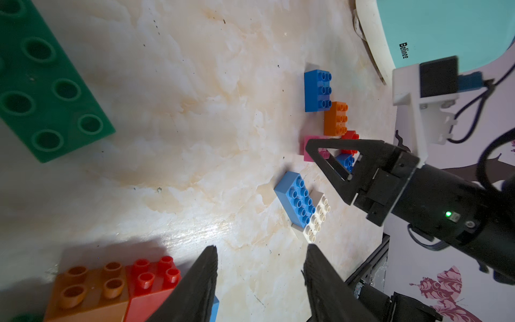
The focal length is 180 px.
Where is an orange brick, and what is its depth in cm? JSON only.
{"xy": [335, 117], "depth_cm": 26.7}
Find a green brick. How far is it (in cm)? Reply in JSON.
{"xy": [51, 110], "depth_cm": 7.9}
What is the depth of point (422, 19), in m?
0.285
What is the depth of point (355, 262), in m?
0.435
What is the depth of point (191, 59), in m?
0.137
